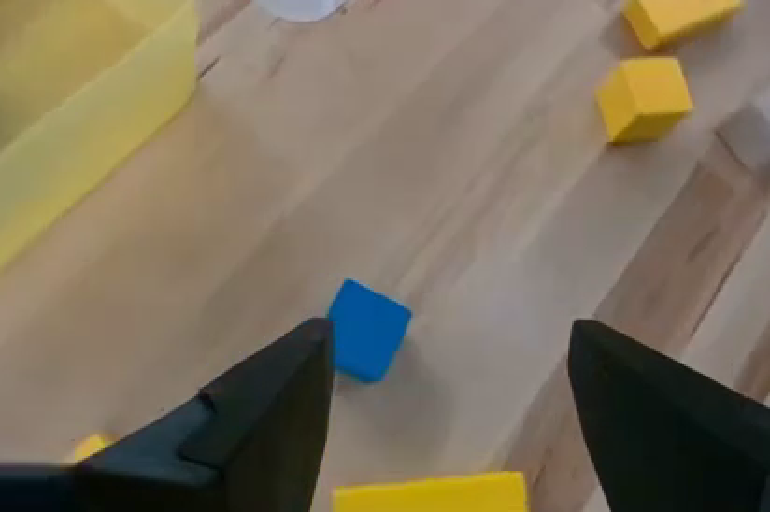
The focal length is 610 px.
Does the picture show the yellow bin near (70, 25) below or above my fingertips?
above

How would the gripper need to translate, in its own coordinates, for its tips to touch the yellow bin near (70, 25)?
left: 16.7 cm, up: 5.6 cm and forward: 19.8 cm

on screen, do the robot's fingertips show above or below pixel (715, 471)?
above

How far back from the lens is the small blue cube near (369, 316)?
23.2 cm

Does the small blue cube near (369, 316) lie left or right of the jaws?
left

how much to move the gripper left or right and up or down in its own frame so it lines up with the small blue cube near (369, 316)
left: 2.5 cm and down: 5.0 cm

